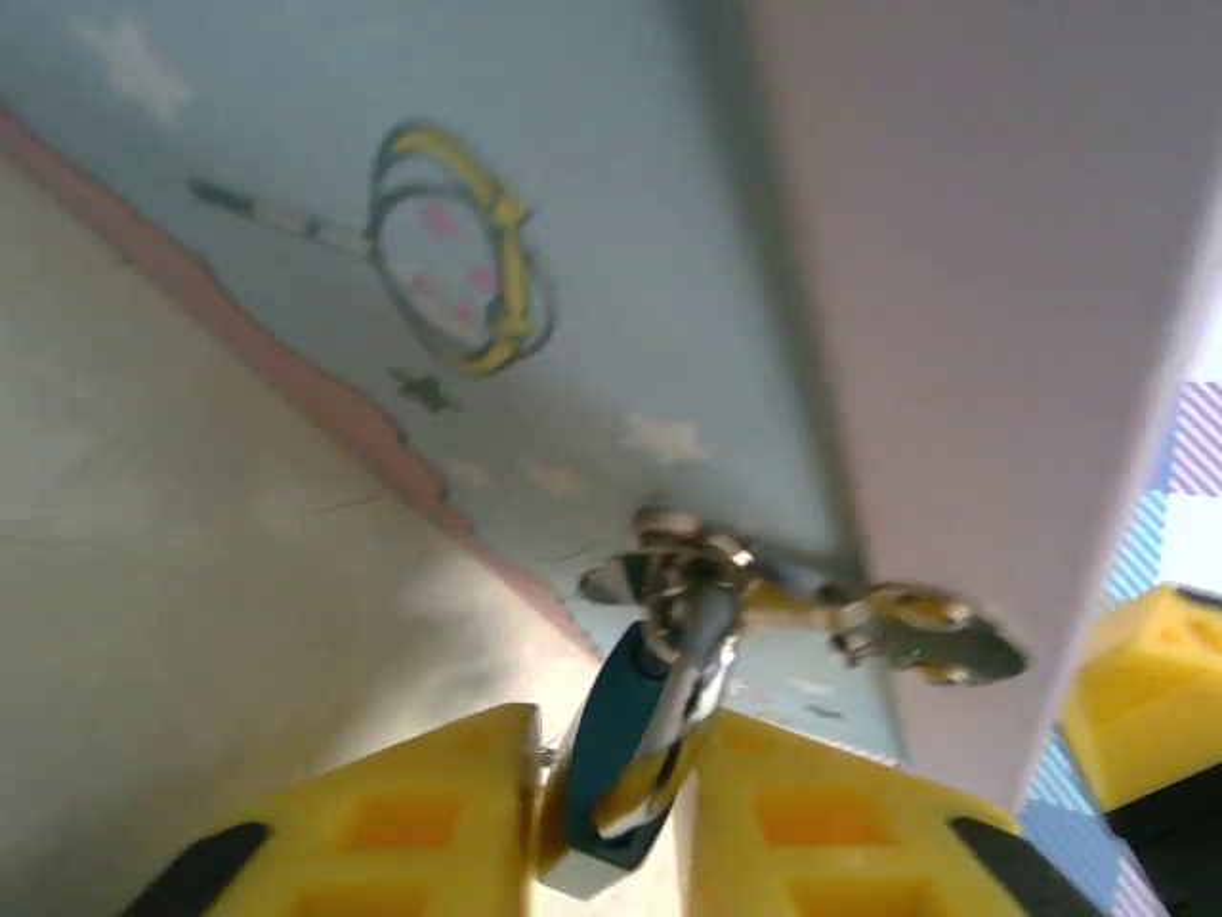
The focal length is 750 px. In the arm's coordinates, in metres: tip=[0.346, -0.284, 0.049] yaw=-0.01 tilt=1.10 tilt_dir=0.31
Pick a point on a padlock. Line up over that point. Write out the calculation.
Padlock: at (608, 765)
Spot straight below the gripper: (431, 695)
Error right in the image ≈ -0.016 m (as if seen from straight overhead; perspective puts the point's pixel right of the landing spot)
Error up in the image ≈ 0.009 m (as if seen from straight overhead; perspective puts the point's pixel below the landing spot)
Image right, in the arm's axes = (cos(yaw), sin(yaw)) = (cos(-0.01), sin(-0.01)) = (1.000, -0.010)
Image up, in the arm's axes = (-sin(yaw), cos(yaw)) = (0.010, 1.000)
Move = error right * image right + error up * image up = -0.016 * (1.000, -0.010) + 0.009 * (0.010, 1.000) = (-0.016, 0.009) m
New position = tip + move = (0.346, -0.284) + (-0.016, 0.009) = (0.330, -0.275) m
Length of the move = sqrt((-0.016)^2 + 0.009^2) = 0.018 m
Lined up to begin with (within 0.02 m)? 0.018 < 0.02, so yes
